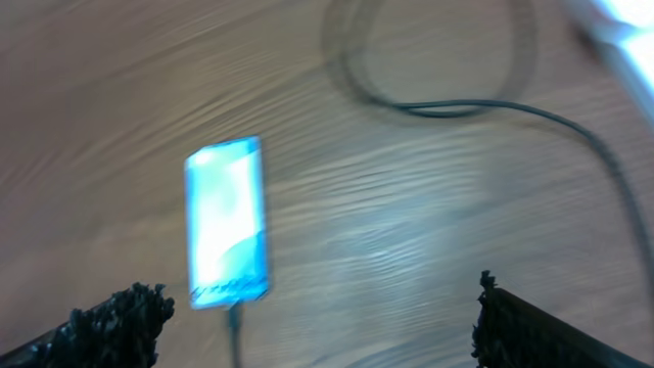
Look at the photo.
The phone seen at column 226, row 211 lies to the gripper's left.
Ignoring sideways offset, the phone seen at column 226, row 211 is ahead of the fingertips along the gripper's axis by 8 in.
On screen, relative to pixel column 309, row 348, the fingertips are higher.
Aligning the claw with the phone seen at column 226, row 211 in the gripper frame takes 4 in to the left and 4 in down.
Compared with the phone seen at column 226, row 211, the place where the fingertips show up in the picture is lower.
